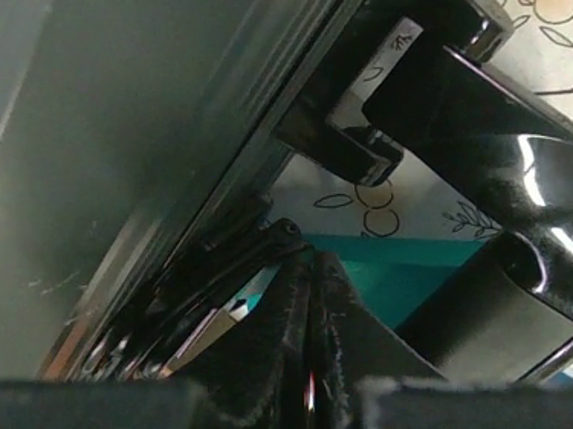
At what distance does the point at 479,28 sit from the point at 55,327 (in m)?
0.067

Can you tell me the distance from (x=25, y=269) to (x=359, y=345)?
44 mm

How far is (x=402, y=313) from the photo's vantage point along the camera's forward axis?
0.145m

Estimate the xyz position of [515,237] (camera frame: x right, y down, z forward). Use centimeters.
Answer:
(3.9, 0.4, 11.1)

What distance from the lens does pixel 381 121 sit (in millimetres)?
102

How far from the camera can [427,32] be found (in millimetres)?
92

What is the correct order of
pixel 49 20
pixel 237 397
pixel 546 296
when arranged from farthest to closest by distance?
pixel 546 296, pixel 237 397, pixel 49 20

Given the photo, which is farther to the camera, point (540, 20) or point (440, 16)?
point (540, 20)

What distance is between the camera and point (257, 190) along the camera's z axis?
0.448 feet

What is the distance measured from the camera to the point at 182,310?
0.390 ft

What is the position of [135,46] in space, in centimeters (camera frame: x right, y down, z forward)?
(-1.3, -1.4, 5.5)

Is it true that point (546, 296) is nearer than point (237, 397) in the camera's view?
No

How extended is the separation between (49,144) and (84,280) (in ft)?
0.063

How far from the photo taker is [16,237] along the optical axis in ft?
0.227

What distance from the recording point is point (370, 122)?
0.339ft

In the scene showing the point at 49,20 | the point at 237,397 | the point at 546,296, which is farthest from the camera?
the point at 546,296

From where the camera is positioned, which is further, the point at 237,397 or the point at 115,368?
the point at 115,368

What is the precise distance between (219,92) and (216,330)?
0.241ft

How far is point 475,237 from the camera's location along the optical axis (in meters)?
0.152

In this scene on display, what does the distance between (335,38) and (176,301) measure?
0.055 metres

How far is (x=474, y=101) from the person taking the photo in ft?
0.320

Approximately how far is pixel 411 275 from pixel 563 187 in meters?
0.053

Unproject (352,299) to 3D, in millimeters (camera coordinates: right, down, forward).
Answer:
(11, 14, 111)
